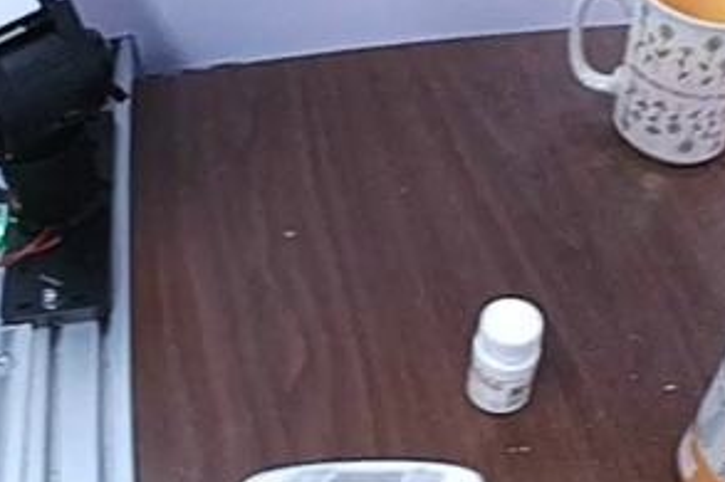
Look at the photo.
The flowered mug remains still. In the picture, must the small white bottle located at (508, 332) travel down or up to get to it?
Up.

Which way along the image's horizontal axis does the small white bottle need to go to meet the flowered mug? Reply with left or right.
Right.

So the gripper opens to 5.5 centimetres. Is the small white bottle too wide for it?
No.

